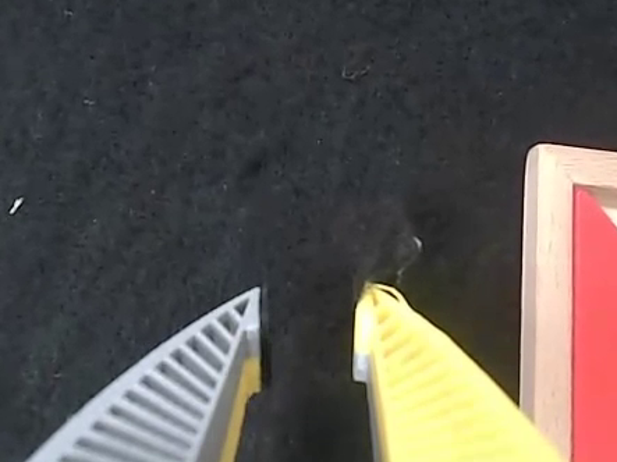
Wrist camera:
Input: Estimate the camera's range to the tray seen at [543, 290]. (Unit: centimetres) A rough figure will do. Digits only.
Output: 15
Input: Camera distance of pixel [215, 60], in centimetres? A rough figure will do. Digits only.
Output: 16
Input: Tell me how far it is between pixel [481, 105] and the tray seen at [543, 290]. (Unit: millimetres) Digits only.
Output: 51
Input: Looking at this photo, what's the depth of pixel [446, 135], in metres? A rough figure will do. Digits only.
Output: 0.17
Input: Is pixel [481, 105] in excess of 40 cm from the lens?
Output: No.
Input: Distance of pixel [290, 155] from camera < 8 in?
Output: Yes.
